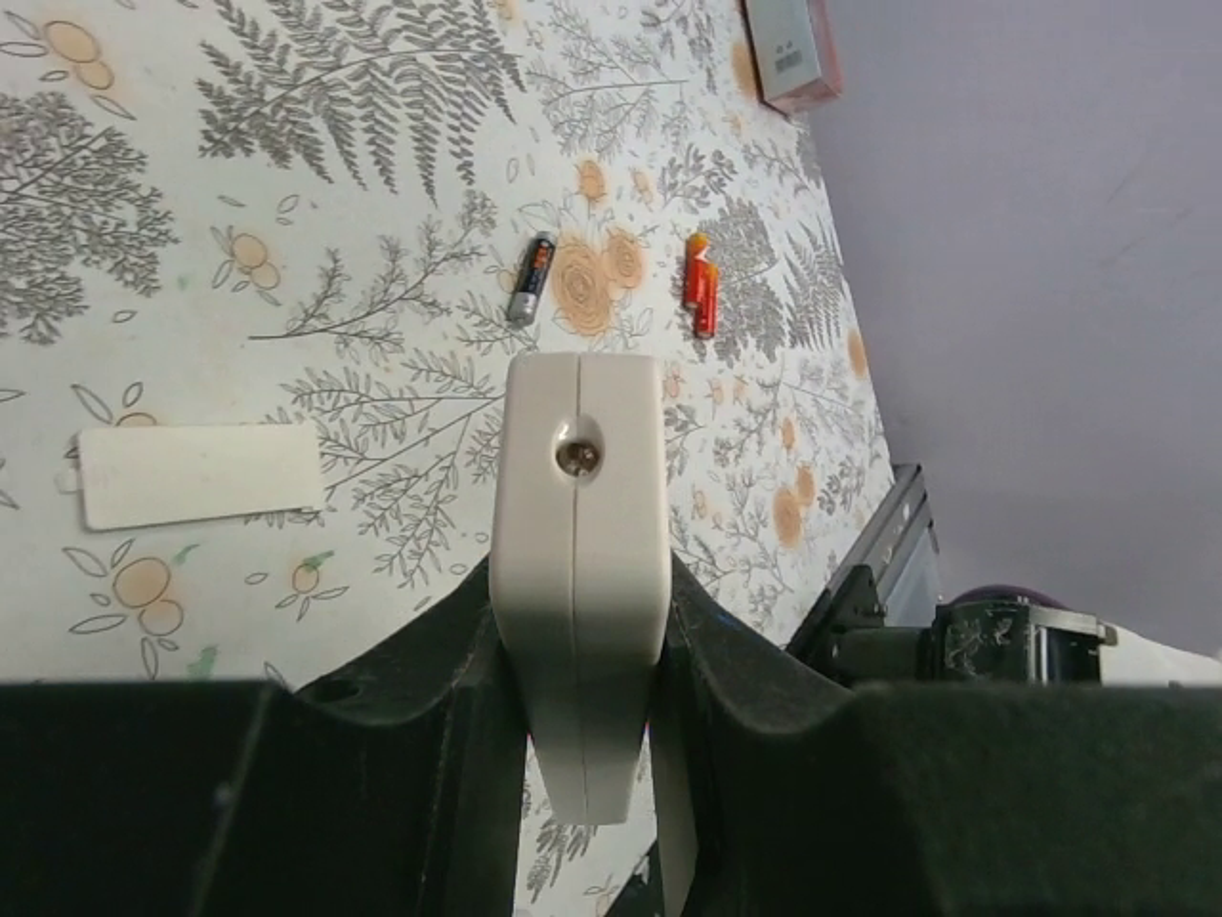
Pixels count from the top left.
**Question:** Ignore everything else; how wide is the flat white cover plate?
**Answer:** about 0.024 m

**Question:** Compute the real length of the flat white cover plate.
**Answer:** about 0.060 m

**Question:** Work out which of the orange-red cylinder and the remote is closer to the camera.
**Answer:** the remote

